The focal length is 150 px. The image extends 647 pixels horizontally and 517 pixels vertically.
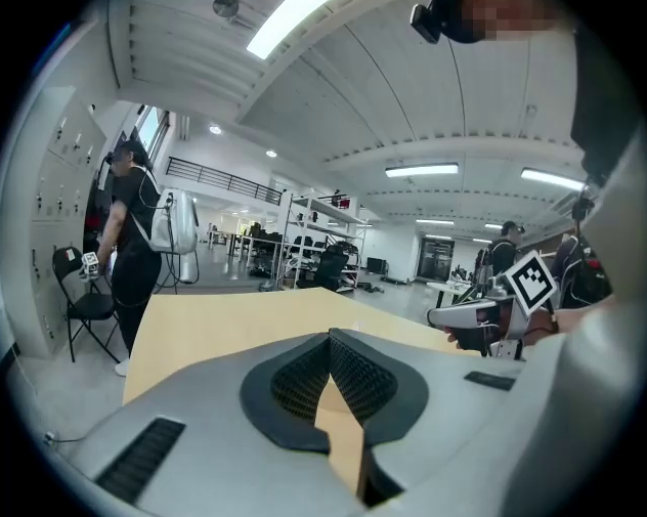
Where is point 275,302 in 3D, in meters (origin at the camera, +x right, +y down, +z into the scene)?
(-0.230, 0.213, 0.715)

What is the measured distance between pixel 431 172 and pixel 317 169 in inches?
81.65

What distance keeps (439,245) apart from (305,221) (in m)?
5.511

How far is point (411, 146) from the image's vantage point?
1764 mm

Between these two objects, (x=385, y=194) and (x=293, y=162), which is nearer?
(x=293, y=162)

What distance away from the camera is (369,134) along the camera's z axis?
1.845 m

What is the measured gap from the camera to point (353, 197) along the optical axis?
12.835 feet

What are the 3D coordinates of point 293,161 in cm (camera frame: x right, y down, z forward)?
(-56.5, -181.4, 257.1)

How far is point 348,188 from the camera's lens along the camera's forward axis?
366.8 cm

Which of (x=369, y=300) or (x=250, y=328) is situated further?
(x=369, y=300)

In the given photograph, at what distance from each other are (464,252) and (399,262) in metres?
2.815

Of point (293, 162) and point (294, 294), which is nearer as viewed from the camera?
point (294, 294)

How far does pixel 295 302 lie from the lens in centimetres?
76.5

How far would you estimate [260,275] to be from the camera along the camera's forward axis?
107.95 inches

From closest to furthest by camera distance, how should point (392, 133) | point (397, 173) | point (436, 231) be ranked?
point (392, 133), point (397, 173), point (436, 231)

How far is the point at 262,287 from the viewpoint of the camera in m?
2.374

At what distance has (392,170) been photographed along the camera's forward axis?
6.936 feet

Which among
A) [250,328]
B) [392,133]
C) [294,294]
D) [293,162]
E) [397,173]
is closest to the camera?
[250,328]

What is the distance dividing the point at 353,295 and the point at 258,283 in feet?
7.068

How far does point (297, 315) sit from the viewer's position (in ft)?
2.059

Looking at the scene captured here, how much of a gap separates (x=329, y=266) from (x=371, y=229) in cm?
384.1

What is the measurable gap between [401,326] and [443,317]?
554 millimetres

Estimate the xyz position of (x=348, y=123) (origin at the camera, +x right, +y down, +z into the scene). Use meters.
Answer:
(0.339, -1.856, 1.700)
